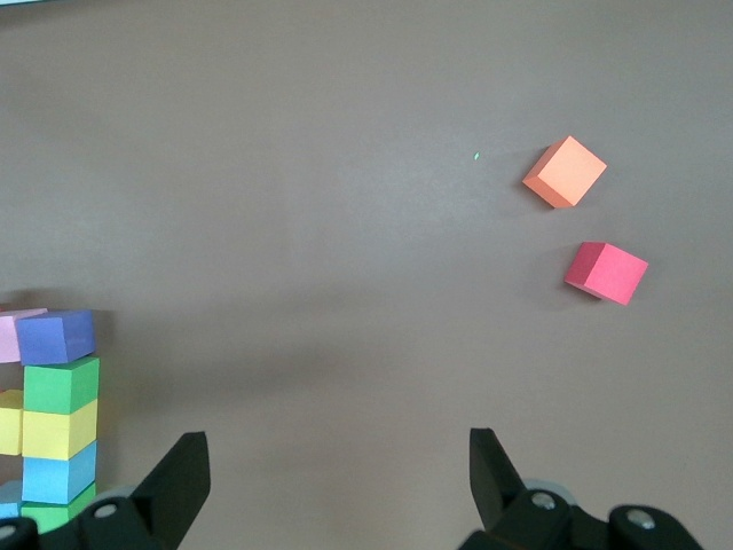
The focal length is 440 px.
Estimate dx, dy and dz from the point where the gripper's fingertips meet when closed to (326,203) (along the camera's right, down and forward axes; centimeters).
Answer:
(-4.6, -15.9, 43.5)

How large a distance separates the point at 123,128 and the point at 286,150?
22.2 cm

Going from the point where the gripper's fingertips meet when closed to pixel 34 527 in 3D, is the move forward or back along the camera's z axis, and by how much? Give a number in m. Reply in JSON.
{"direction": "back", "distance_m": 0.063}

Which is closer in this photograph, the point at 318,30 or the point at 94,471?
the point at 318,30

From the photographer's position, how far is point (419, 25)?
57.5 cm

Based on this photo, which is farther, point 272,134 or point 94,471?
point 94,471

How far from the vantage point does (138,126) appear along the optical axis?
59.0 cm

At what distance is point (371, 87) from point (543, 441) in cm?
54.7

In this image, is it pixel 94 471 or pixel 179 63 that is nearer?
pixel 179 63

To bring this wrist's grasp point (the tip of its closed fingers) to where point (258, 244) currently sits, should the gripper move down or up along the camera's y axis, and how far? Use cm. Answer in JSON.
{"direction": "up", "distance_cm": 10.4}

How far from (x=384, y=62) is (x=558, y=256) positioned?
1.146 ft

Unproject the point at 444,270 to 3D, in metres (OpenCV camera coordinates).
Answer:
(0.103, -0.008, 0.608)

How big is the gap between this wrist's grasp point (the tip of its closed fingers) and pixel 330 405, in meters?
0.481

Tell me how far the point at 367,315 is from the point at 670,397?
0.447 meters

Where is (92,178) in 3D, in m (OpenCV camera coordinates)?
(-0.377, -0.134, 0.597)

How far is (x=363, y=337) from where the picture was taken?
61.8 cm

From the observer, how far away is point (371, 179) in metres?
0.596

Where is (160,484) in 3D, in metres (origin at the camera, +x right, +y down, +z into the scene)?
(-0.055, 0.055, 0.116)

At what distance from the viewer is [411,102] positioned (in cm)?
58.5

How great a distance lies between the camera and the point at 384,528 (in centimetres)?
64.6

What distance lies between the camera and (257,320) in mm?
616

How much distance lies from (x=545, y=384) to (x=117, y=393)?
60.9cm

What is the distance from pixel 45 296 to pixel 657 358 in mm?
864

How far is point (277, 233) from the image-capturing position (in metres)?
0.604

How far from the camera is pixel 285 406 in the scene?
2.060 feet
